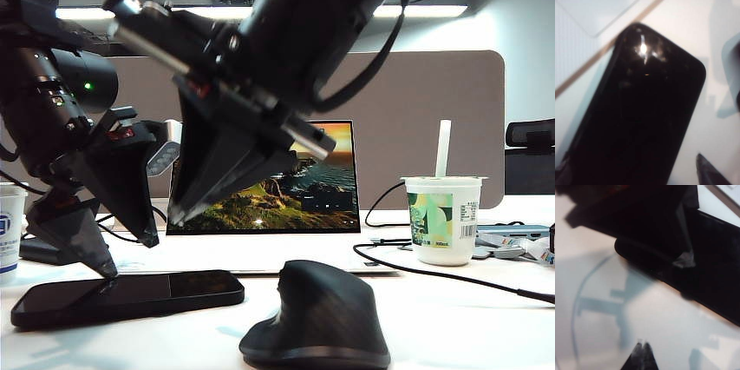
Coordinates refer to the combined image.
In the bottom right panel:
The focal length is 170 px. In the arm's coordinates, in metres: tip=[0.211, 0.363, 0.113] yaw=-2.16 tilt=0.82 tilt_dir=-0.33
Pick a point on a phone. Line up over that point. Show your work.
Phone: at (733, 281)
Where the gripper would land: (671, 333)
Offset right in the picture ≈ 0.058 m
Offset up in the picture ≈ 0.048 m
Picture right, in the arm's axes = (cos(yaw), sin(yaw)) = (cos(-2.16), sin(-2.16)) = (-0.556, -0.831)
Picture up, in the arm's axes = (-sin(yaw), cos(yaw)) = (0.831, -0.556)
Move = offset right × picture right + offset up × picture up = 0.058 × (-0.556, -0.831) + 0.048 × (0.831, -0.556) = (0.008, -0.075) m
Target = tip + move = (0.211, 0.363) + (0.008, -0.075) = (0.219, 0.288) m
Length of the move = √(0.008² + (-0.075)²) = 0.075 m
Lined up before moving (within 0.02 m)? 0.075 ≥ 0.02, so no
